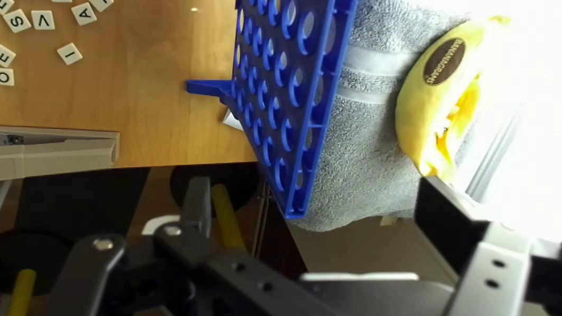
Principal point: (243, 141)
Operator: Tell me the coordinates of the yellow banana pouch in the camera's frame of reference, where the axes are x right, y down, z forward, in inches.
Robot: 8.2, -1.9, 16.2
